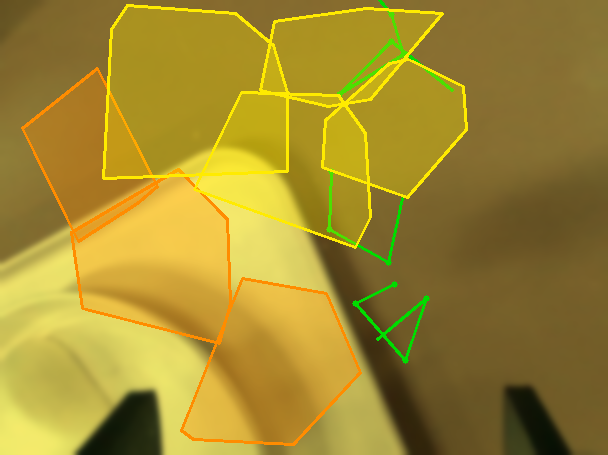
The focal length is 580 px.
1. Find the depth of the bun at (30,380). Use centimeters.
29.3
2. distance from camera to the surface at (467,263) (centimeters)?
24.0
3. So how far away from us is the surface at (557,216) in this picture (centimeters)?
22.3
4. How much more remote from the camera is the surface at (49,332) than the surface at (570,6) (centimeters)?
11.0
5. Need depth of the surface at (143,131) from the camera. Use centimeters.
29.6
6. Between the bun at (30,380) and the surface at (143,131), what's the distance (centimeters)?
12.9
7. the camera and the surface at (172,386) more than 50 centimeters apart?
Nope.
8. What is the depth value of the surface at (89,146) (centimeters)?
31.0
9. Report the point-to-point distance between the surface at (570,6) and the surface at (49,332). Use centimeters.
29.5
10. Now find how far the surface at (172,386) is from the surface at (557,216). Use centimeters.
20.0
